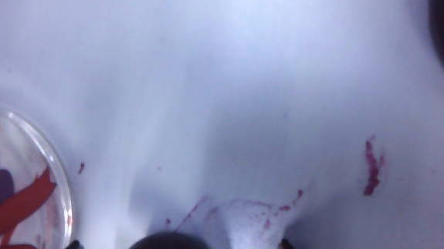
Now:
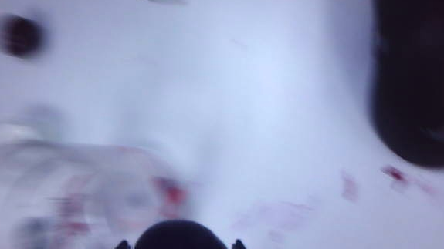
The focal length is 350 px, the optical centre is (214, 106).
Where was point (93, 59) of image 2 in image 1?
out of view
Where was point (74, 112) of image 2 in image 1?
out of view
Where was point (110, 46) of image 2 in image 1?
out of view
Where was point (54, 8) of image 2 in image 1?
out of view
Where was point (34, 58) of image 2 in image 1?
out of view
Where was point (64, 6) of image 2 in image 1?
out of view
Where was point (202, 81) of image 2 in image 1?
out of view
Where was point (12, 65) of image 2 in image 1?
out of view
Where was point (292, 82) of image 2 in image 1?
out of view
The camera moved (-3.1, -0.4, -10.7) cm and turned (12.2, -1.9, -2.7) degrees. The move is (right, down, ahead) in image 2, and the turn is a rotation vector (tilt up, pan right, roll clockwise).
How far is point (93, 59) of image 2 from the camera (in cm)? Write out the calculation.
In image 1: out of view, so can't triangulate
Depth ≈ 25.6 cm
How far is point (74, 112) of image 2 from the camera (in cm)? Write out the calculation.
In image 1: out of view, so can't triangulate
Depth ≈ 25.4 cm
